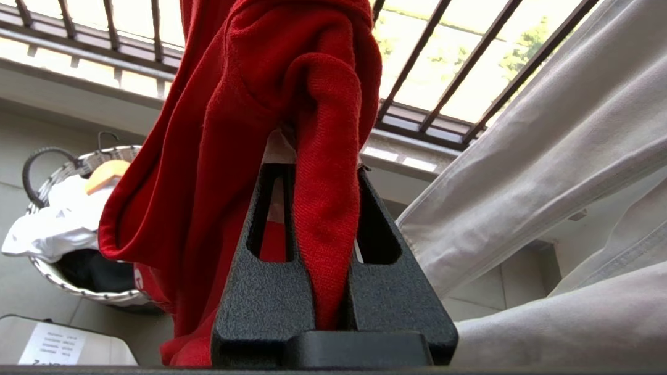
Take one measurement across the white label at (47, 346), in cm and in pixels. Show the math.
Real span ≈ 10.0 cm
Opposite edges: (27, 342), (79, 354)
Apparent span = √((79 − 27)² + (354 − 342)²) = 53 px
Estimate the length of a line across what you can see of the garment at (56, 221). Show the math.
Real span ≈ 18.3 cm
Opposite edges: (50, 262), (64, 179)
Apparent span = √((64 − 50)² + (262 − 179)²) = 84 px
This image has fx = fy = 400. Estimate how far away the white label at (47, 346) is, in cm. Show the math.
Distance = focal length × real span / apparent span = 400 × 10.0 / 53 = 75.5 cm
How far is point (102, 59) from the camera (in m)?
1.134
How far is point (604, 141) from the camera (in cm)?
43.9
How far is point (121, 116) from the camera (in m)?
1.219
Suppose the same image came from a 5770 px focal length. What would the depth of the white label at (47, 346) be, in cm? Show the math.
Distance = focal length × real span / apparent span = 5770 × 10.0 / 53 = 1088.7 cm
